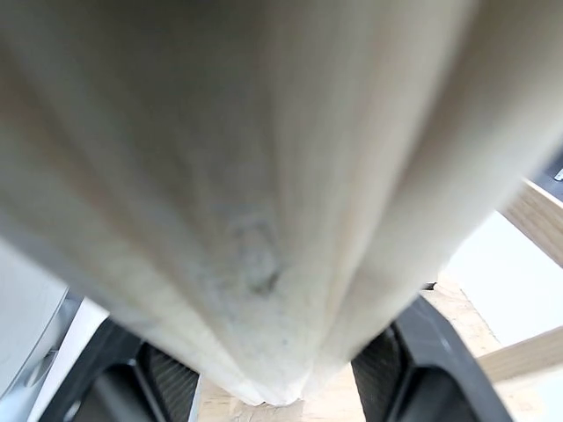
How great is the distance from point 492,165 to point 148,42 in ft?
0.168

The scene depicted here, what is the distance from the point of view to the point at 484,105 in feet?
0.121

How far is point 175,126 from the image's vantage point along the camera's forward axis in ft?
0.119

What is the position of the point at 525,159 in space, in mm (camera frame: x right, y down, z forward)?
(39, -11, 42)

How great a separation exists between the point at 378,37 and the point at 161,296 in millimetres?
55

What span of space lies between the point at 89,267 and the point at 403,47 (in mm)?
59

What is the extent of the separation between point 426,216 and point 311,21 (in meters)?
0.034

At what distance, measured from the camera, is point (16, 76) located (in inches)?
1.30

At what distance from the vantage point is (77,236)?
0.045 meters

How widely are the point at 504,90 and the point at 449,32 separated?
11mm

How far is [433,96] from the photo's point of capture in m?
0.036

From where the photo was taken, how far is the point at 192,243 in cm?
4.6

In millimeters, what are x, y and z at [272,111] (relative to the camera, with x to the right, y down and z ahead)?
(-1, -16, 36)

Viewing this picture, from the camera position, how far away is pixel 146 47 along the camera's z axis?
3.2 centimetres

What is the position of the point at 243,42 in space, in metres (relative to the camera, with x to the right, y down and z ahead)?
(-0.004, -0.022, 0.032)

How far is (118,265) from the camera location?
0.158 feet

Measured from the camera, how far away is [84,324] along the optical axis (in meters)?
0.214

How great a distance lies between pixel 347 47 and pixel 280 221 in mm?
25
